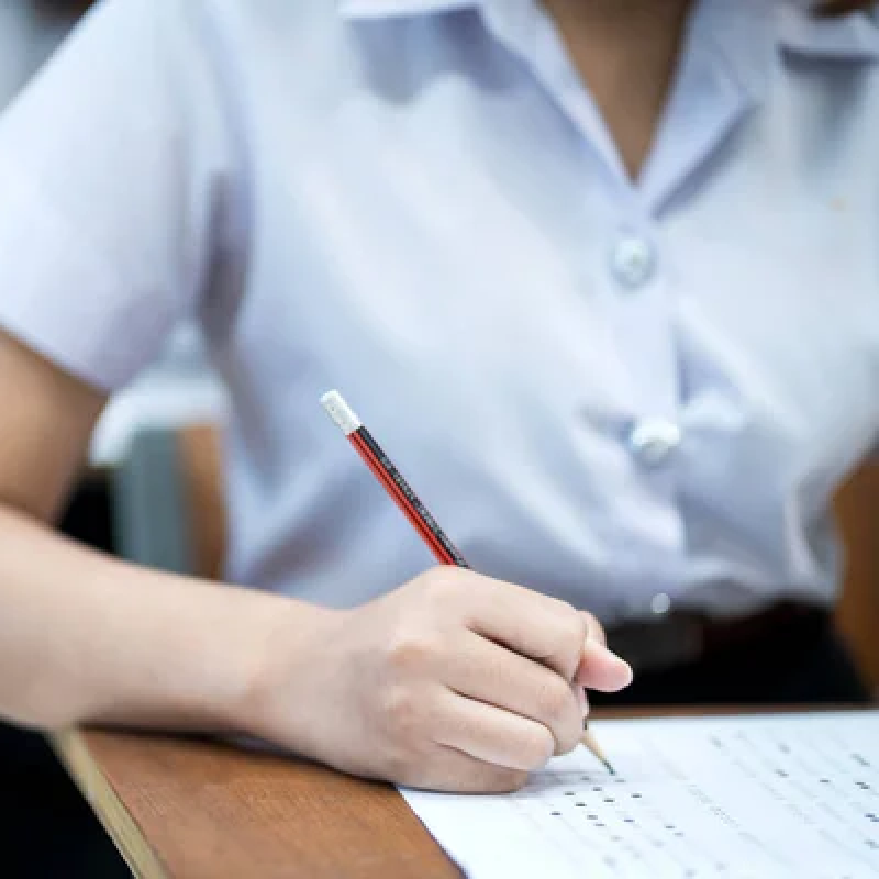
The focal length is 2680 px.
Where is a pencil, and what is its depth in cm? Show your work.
Location: (409, 506)
Edges: (326, 396), (612, 774)
Size in the image = √((612 − 326)² + (774 − 396)²) = 474 px
Actual size ≈ 17.0 cm
Distance from the camera = focal length × actual size / size in the image = 2680 × 17.0 / 474 = 96.1 cm
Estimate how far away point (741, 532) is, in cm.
113.3
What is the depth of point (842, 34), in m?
1.16
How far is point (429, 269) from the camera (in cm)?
107.7
